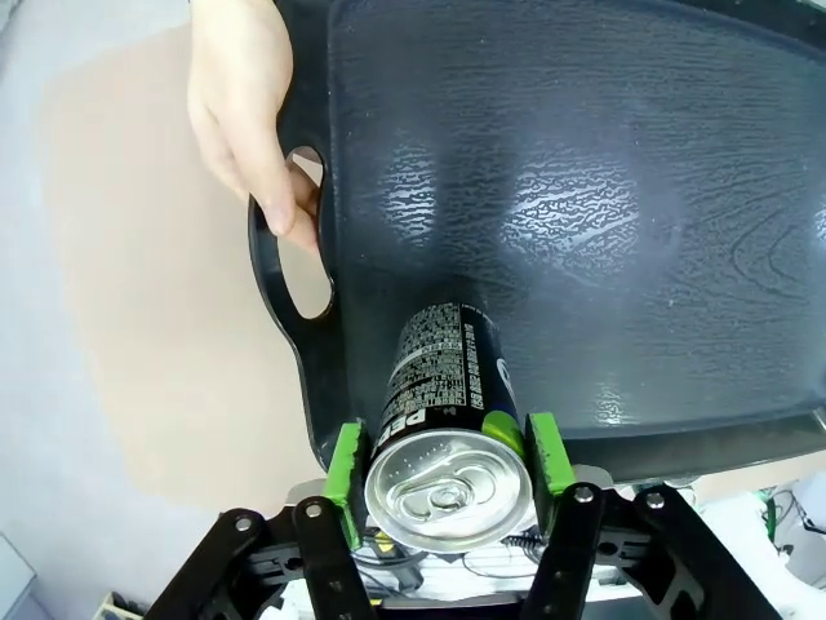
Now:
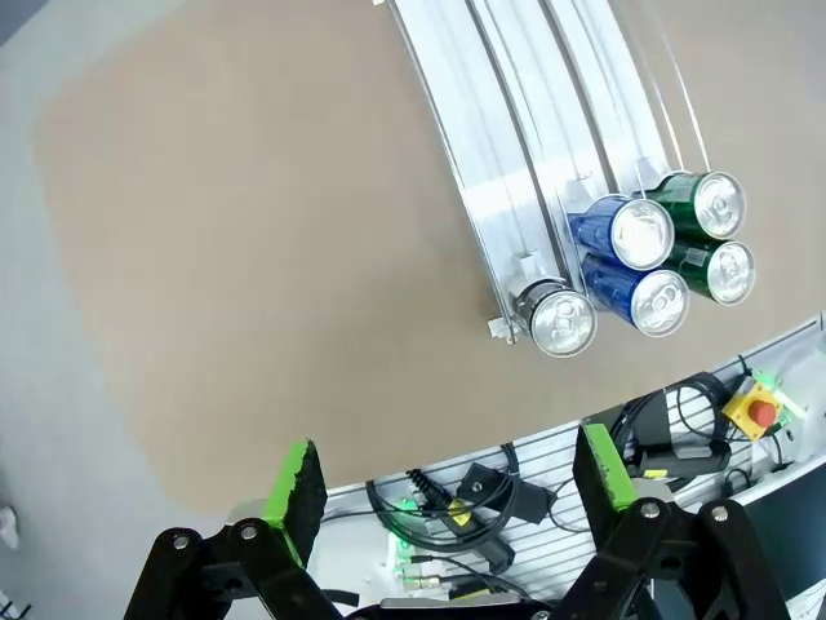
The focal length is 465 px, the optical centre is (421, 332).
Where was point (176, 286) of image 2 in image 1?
[165, 324]
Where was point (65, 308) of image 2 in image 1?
[52, 301]
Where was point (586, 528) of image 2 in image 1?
[491, 575]
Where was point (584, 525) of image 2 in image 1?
[490, 572]
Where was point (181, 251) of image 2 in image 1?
[174, 295]
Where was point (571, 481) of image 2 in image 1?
[489, 538]
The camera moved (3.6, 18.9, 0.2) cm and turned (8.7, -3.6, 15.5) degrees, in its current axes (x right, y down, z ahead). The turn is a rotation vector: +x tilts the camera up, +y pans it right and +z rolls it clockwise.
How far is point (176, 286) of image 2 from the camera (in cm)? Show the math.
Same point in image 1: (165, 324)
Lens distortion: too large to triangulate
Depth by eye: about 47.8 cm
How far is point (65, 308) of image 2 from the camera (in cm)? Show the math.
Same point in image 1: (52, 301)
Lens distortion: too large to triangulate
Depth by eye: about 48.5 cm
